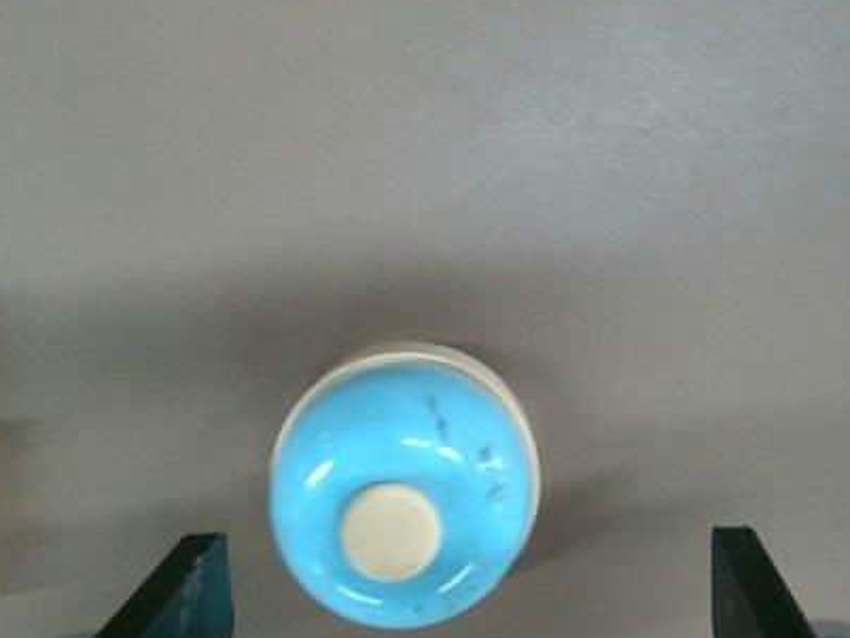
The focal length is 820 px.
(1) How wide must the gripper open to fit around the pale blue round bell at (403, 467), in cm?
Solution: 5.8 cm
